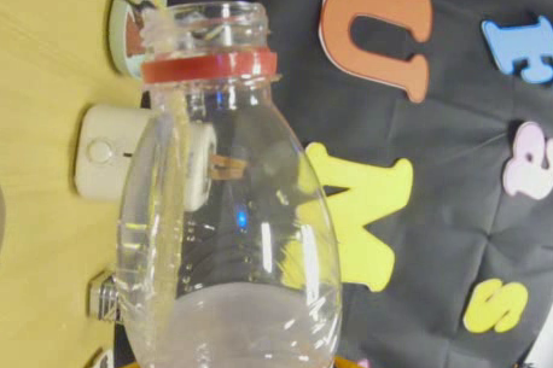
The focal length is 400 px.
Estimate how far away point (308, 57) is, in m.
0.835
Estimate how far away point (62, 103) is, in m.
0.417
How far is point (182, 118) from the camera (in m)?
0.088
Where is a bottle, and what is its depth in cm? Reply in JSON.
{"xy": [228, 251], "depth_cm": 8.9}
